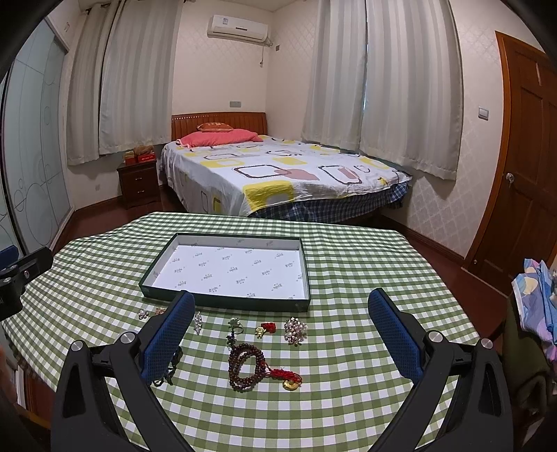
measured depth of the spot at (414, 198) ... 1.52 metres
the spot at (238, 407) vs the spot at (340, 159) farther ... The spot at (340, 159)
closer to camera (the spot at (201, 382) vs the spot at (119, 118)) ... The spot at (201, 382)
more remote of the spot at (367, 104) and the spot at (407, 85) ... The spot at (367, 104)
